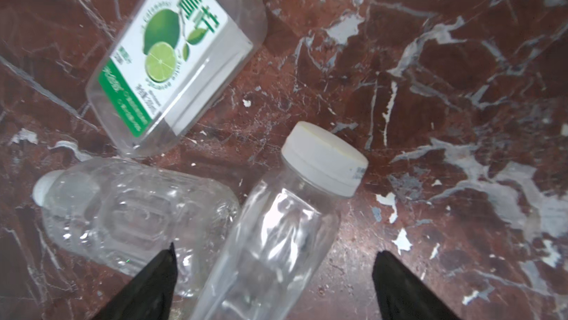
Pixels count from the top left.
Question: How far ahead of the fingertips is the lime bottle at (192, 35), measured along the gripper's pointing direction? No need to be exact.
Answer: Estimated 0.08 metres.

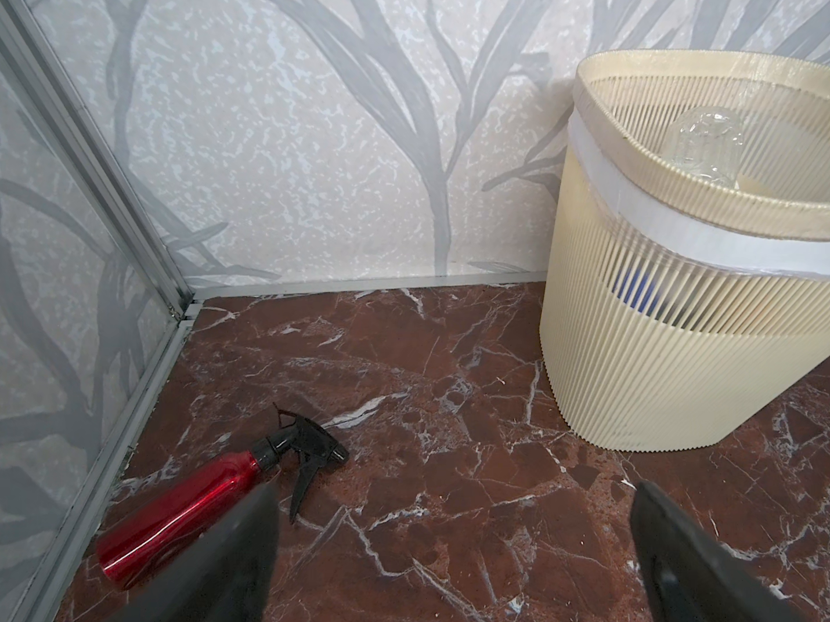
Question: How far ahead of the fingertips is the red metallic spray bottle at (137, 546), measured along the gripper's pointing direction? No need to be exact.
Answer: Estimated 0.13 metres.

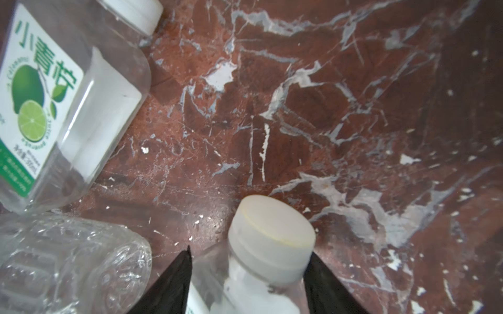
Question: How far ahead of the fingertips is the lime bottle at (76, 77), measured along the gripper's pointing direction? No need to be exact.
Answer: Estimated 0.04 metres.

